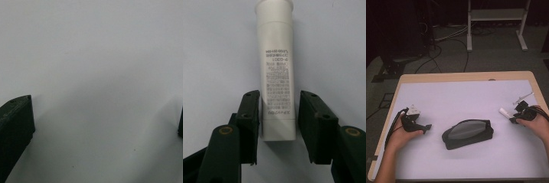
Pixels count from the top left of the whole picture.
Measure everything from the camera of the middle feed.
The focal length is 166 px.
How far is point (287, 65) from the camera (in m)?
0.085
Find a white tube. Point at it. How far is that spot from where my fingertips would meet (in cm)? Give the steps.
Where the fingertips would meet: pixel (275, 101), depth ≈ 11.2 cm
White tube: pixel (275, 64), depth ≈ 8.5 cm
Ahead = object depth - fingertip depth = 8.5 - 11.2 = -2.7 cm
Right of the fingertips ≈ -0.2 cm
Down from the fingertips ≈ -2.0 cm
Total distance = √(ahead² + right² + down²) = √((-2.7)² + (-0.2)² + (-2.0)²) = 3.4 cm
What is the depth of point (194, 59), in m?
0.126
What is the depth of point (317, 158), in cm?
7.2
